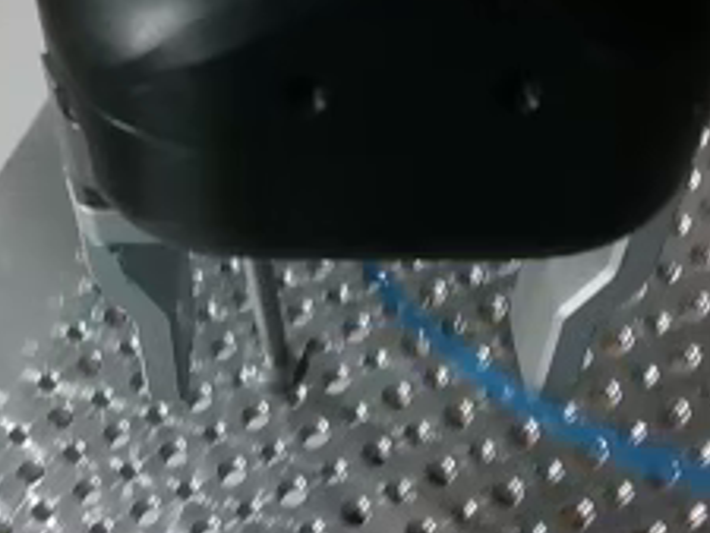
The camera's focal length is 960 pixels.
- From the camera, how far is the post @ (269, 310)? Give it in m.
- 0.297 m.
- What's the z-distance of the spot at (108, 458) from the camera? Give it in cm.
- 29.1 cm.
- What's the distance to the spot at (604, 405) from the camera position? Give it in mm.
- 298 mm.
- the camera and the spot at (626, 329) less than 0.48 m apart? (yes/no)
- Yes.
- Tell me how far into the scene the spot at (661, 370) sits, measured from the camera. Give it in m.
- 0.301 m.
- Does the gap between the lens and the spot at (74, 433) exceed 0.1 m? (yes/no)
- Yes.
